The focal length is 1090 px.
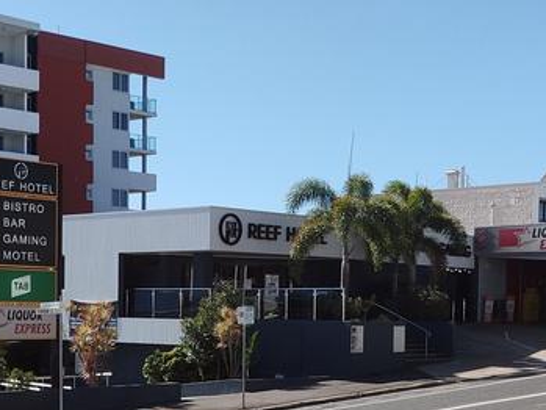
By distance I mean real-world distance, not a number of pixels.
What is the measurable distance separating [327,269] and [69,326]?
15029 mm

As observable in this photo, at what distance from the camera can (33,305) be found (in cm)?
2446

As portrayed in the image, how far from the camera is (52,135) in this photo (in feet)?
235

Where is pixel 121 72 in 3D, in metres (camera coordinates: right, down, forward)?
(-10.57, -9.21, 75.80)

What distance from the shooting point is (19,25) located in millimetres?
69080

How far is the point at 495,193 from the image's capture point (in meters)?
54.9

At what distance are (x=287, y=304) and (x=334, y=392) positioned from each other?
5.46m

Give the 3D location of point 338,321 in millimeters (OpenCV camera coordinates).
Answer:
(1927, 3427, 32149)

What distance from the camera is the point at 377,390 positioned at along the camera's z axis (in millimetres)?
28571

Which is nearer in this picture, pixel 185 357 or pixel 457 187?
pixel 185 357

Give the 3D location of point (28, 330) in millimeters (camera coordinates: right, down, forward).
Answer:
(-5510, 2843, 24316)

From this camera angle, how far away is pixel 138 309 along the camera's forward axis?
119 ft

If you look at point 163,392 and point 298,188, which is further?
point 298,188

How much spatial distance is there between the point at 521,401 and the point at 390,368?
836 cm

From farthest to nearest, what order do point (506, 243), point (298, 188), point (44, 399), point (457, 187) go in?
point (457, 187) > point (506, 243) > point (298, 188) > point (44, 399)

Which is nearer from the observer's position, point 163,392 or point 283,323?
point 163,392

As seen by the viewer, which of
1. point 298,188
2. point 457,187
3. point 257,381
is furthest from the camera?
point 457,187

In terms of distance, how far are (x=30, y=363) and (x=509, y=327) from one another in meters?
20.3

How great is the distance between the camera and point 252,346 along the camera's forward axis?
32009mm

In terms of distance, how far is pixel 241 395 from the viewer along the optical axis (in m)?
27.5

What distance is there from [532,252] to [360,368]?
636 inches

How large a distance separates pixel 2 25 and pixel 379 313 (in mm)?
40510

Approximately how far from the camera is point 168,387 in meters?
26.4
